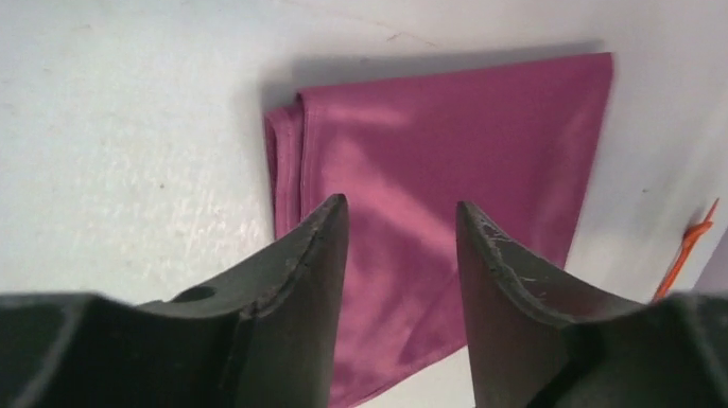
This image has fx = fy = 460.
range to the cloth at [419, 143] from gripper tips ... 10.6 cm
